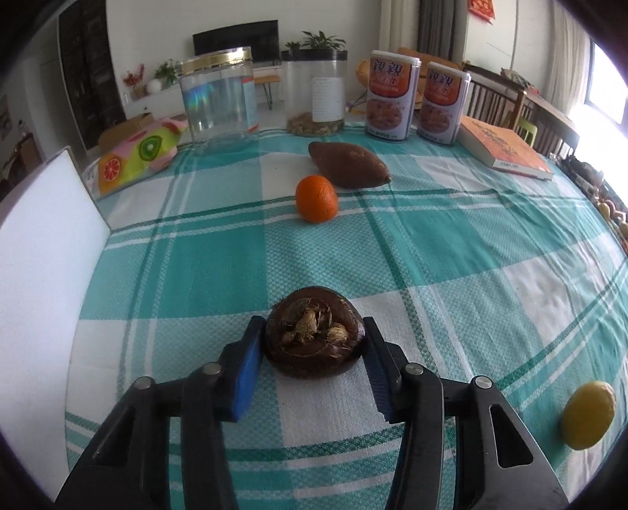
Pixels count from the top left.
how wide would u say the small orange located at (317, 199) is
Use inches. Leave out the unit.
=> 1.1
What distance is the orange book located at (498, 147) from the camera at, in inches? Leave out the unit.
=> 10.1
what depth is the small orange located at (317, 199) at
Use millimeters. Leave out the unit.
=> 159
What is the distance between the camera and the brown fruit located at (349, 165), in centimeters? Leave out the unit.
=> 18.2
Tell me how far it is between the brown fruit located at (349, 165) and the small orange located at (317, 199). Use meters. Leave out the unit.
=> 0.049
